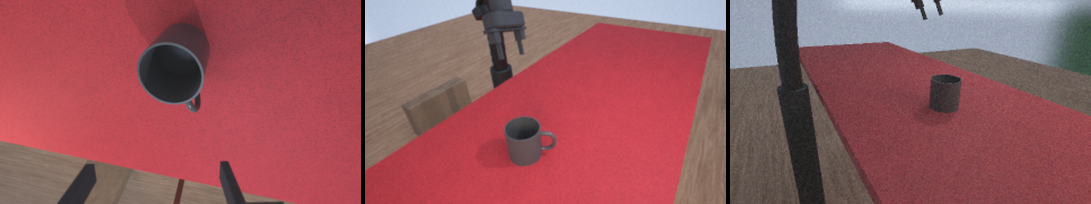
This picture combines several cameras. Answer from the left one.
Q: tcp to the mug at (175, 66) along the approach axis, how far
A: 9.6 in
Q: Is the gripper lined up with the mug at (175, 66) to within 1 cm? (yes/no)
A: no
